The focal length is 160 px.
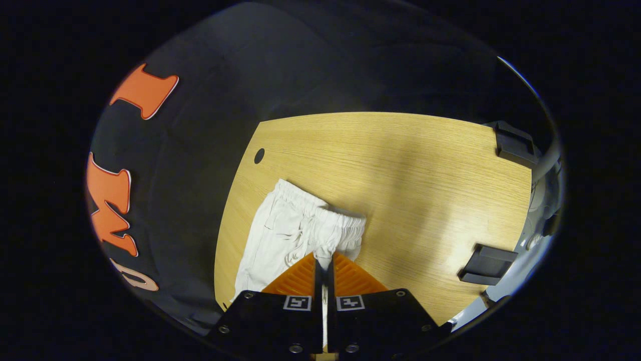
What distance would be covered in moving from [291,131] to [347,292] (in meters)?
0.389

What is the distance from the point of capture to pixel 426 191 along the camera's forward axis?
17.2cm

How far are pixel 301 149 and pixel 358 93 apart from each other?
386 mm

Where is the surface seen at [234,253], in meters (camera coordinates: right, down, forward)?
(-0.285, 0.255, 0.415)

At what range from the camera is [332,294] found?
7.6 centimetres

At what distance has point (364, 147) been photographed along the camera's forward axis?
0.805 feet

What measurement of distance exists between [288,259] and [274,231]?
0.250 feet

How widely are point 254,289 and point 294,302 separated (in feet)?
1.149

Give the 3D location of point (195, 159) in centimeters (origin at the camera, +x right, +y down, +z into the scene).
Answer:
(-36.4, -8.1, 34.5)

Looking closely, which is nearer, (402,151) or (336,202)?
(402,151)

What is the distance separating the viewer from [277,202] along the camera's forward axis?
0.322 m

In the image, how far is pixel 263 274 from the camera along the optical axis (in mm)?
291

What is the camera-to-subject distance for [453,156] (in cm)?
15.5

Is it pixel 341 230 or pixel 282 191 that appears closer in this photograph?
pixel 341 230

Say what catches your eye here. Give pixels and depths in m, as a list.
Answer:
- table [400, 165]: 0.203 m

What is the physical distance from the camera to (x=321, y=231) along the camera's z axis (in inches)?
5.62

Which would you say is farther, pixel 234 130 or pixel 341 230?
pixel 234 130

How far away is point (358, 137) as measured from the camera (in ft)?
0.848
